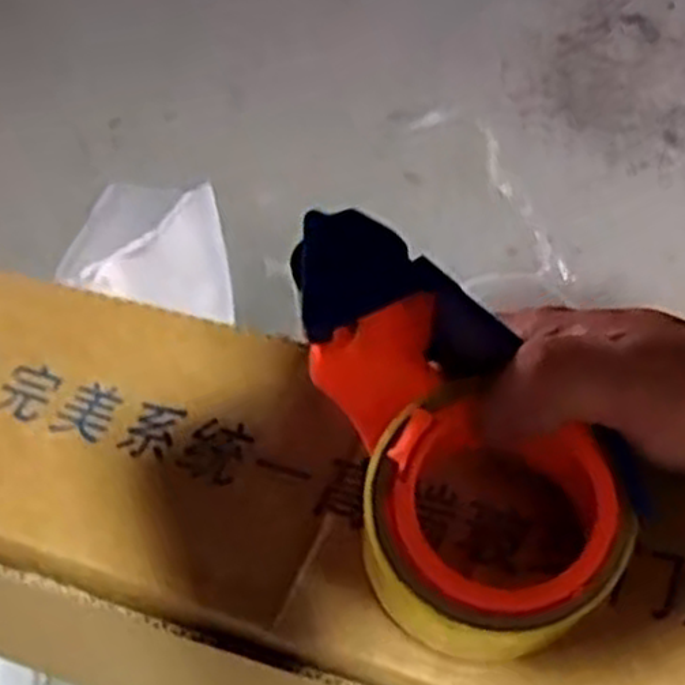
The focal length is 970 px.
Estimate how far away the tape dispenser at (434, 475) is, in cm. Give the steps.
Endpoints: (359, 211), (489, 660)
Real span ≈ 16.5 cm
Span in the image = √((489 − 359)² + (660 − 211)²) = 467 px
Depth = focal length × real span ÷ span in the image = 970 × 16.5 ÷ 467 = 34.3 cm
